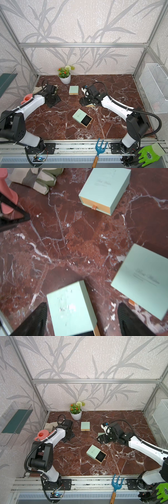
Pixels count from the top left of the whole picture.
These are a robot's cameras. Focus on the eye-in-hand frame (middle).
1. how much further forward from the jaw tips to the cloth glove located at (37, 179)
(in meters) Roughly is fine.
0.36 m.
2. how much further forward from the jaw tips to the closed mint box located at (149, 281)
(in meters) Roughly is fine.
0.07 m.
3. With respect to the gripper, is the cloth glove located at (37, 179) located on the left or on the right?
Left.
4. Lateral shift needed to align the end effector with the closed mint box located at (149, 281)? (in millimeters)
Right 120 mm.
